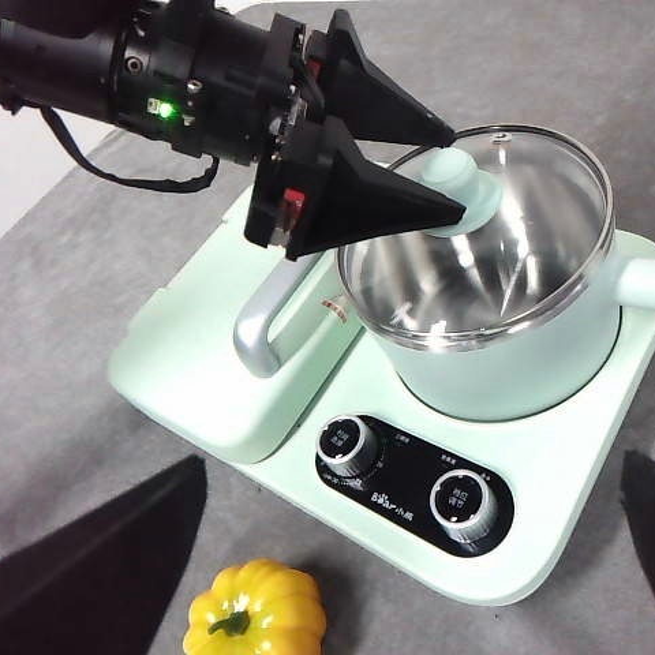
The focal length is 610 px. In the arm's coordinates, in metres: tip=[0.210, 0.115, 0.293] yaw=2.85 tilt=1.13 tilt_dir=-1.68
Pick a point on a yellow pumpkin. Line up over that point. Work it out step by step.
Yellow pumpkin: at (261, 607)
Where the gripper would land: below the picture
Error right in the picture ≈ -0.170 m
Error up in the picture ≈ 0.054 m
Picture right, in the arm's axes = (cos(yaw), sin(yaw)) = (cos(2.85), sin(2.85)) = (-0.958, 0.287)
Picture up, in the arm's axes = (-sin(yaw), cos(yaw)) = (-0.287, -0.958)
Move = error right × picture right + error up × picture up = -0.170 × (-0.958, 0.287) + 0.054 × (-0.287, -0.958) = (0.147, -0.101) m
New position = tip + move = (0.210, 0.115) + (0.147, -0.101) = (0.357, 0.014) m
Length of the move = √(0.147² + (-0.101)²) = 0.178 m
Lined up already (within 0.02 m)? 0.178 ≥ 0.02, so no
